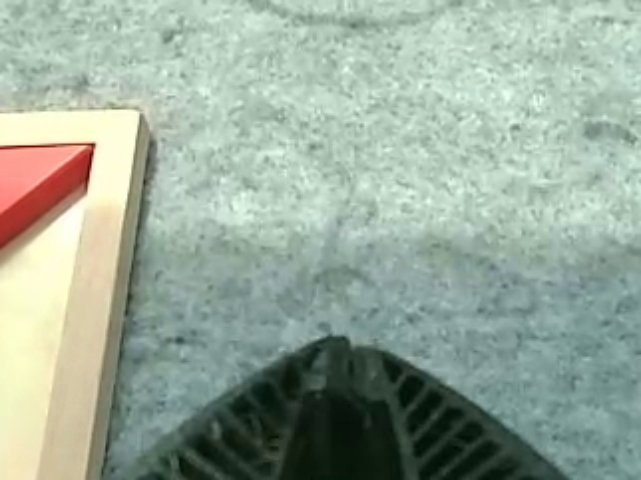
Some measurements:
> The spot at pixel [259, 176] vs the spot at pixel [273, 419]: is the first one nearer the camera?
no
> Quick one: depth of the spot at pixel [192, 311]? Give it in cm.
roughly 20.8 cm
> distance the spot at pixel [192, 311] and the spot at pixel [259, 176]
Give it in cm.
roughly 3.7 cm
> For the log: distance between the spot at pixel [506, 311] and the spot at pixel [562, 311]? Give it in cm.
roughly 1.2 cm
